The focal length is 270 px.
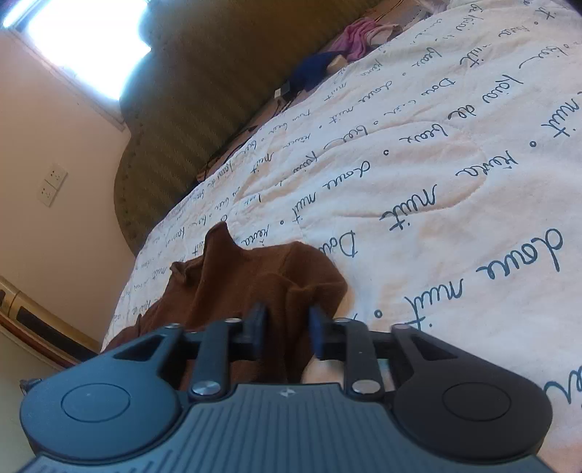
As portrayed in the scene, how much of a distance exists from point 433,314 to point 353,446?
9.4 cm

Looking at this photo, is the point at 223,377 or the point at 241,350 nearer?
the point at 223,377

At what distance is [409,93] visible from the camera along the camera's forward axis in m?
0.22

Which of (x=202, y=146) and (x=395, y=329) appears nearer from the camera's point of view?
(x=395, y=329)

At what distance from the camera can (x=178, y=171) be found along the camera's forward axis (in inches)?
39.61

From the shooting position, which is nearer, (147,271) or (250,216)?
(250,216)

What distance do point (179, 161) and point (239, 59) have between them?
1.741 ft

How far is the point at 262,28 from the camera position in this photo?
3.189 feet

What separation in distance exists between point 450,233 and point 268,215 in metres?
0.20

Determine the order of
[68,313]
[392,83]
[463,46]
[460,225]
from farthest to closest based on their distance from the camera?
[68,313] → [392,83] → [463,46] → [460,225]

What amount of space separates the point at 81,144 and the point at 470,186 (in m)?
1.26

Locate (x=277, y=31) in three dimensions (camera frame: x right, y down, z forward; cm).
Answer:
(-5.0, -102.4, 100.6)

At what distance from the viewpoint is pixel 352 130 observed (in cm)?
26.2

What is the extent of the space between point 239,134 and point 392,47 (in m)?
0.87

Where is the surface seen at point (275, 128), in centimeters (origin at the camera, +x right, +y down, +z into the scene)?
(-2.1, -18.6, 40.4)

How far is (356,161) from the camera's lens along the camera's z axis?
23.0cm

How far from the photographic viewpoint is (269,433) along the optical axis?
4.3cm

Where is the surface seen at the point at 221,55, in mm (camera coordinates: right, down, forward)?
(-288, -818, 939)

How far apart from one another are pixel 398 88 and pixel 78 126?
1195 mm

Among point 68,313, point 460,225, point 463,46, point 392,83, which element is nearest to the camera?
point 460,225

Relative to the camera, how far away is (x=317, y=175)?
0.877ft

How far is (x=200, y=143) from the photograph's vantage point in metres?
1.01

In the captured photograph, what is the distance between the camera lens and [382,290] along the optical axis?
0.15 metres
